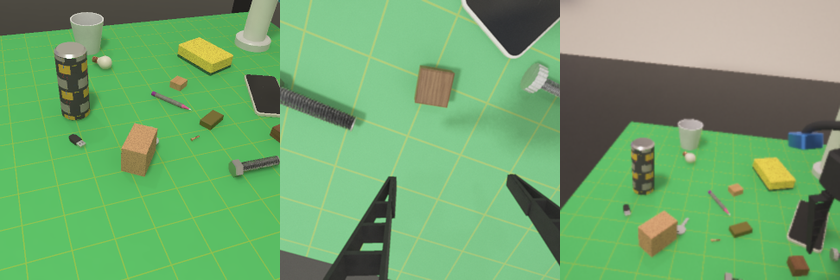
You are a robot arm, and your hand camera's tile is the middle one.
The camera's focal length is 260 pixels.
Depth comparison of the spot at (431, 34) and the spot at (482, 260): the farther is the spot at (482, 260).
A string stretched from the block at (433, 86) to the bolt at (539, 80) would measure 86 mm.
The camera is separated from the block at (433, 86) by 216 mm.
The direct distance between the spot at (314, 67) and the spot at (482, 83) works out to 150 mm.
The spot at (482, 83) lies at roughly 239 mm from the camera.
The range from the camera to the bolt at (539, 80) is 217 mm.
